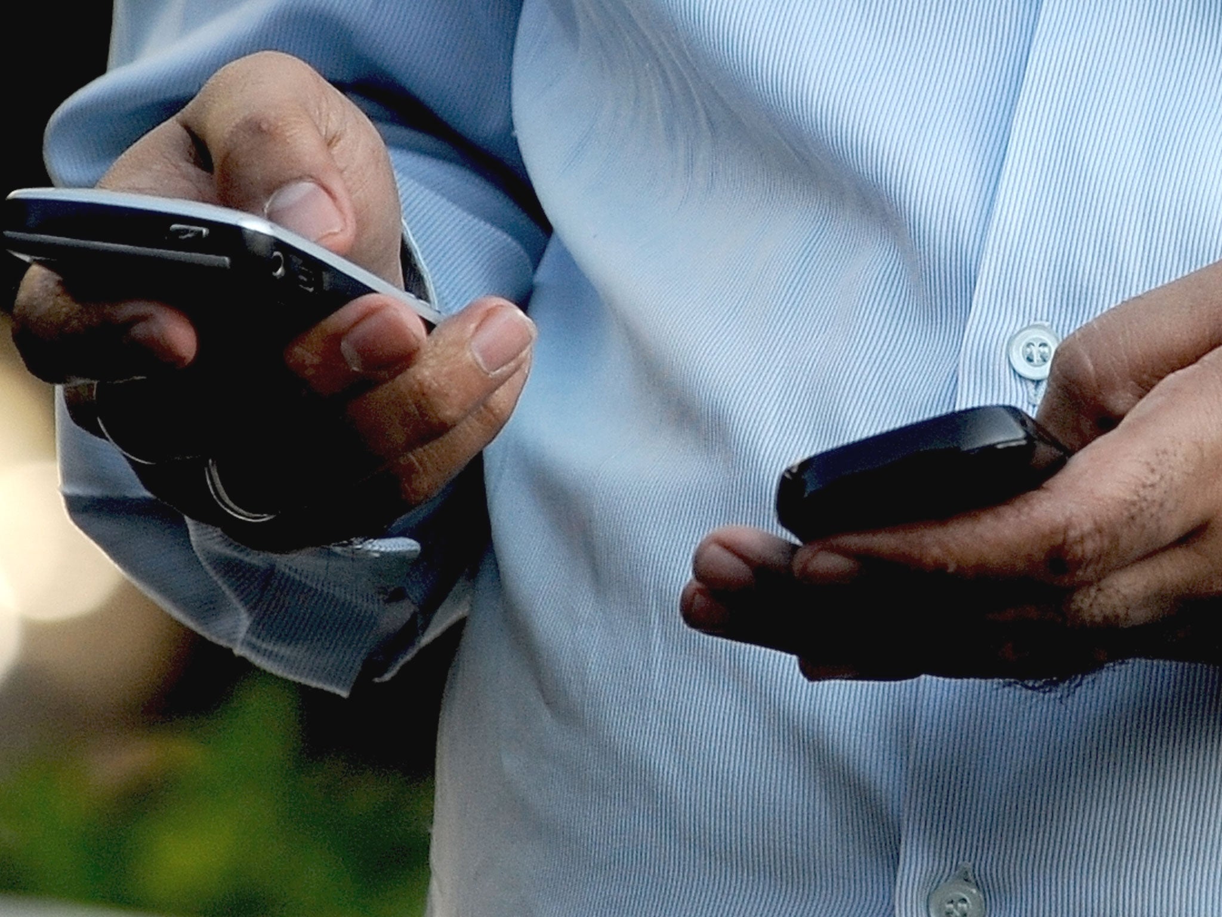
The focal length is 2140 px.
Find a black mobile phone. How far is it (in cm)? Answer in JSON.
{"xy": [918, 473], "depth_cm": 41.4}
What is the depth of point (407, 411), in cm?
50.1
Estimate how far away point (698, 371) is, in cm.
55.3
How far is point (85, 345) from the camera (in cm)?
49.3
